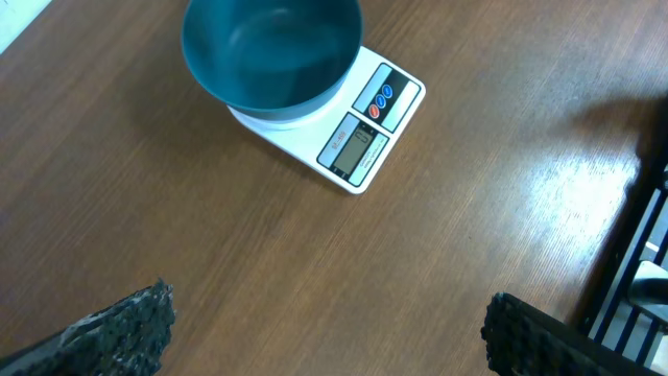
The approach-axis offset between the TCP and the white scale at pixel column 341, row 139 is 28.8 centimeters.
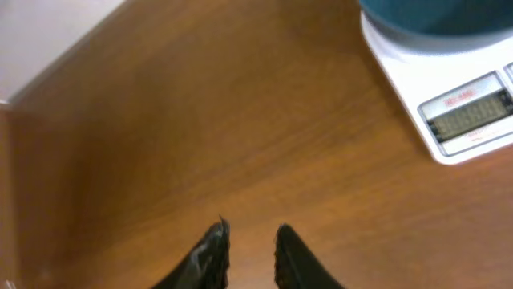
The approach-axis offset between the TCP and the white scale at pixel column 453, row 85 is 17.1 centimeters.
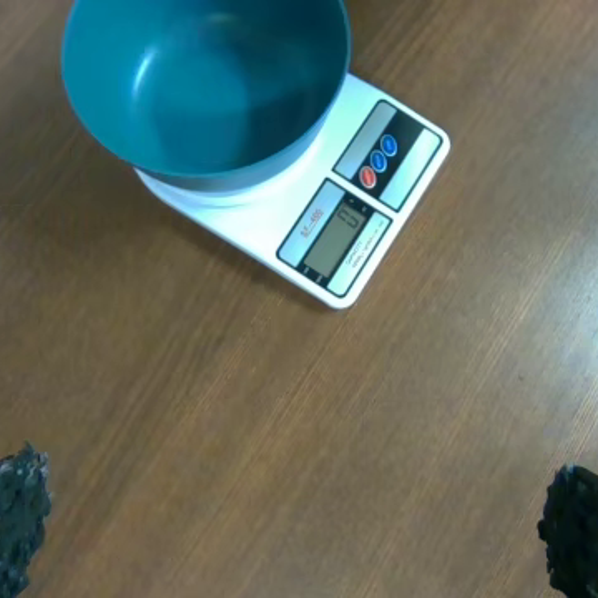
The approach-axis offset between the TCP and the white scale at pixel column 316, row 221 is 28.8 centimeters.
